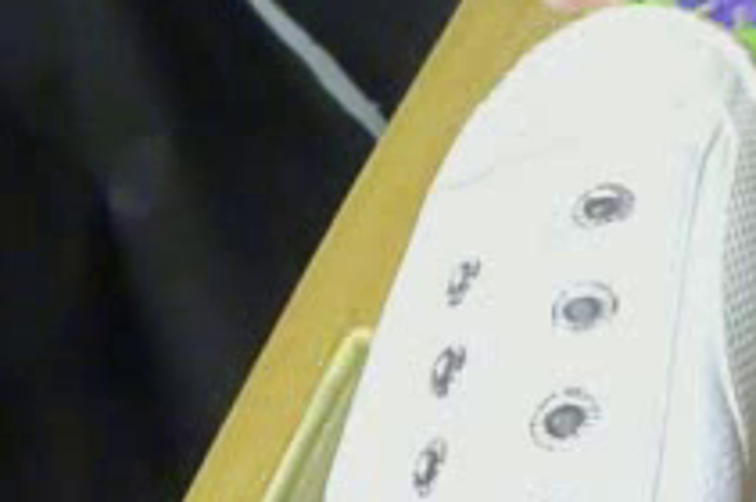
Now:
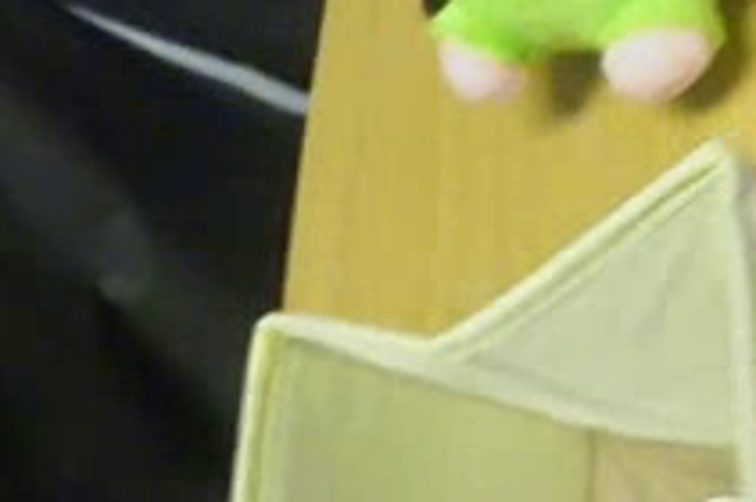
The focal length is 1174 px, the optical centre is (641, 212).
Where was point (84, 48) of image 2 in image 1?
out of view
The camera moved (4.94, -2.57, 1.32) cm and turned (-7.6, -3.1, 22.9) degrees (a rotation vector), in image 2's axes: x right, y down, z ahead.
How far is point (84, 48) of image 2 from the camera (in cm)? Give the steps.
Match in image 1: out of view, so can't triangulate
Depth by eye ≈ 85.6 cm
